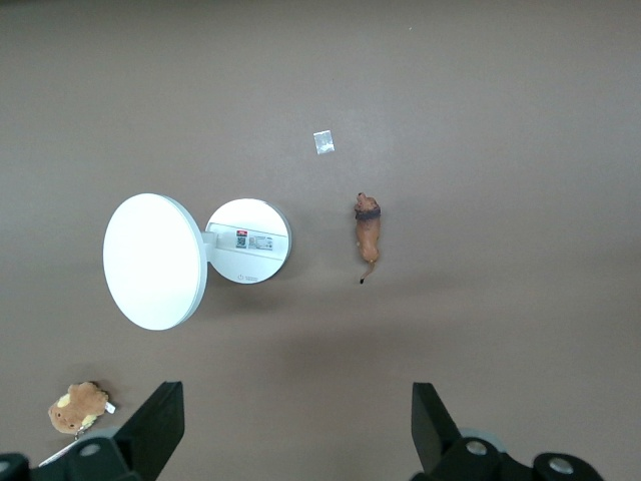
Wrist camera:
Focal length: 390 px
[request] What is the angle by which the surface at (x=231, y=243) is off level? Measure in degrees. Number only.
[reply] 7
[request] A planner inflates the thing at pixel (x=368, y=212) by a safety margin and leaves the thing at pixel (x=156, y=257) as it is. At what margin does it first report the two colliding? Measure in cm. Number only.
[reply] 9.2
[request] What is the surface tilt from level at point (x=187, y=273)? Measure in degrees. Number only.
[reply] 19
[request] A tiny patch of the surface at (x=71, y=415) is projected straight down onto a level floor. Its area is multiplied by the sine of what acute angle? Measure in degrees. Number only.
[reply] 80
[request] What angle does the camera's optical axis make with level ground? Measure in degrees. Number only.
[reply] 84
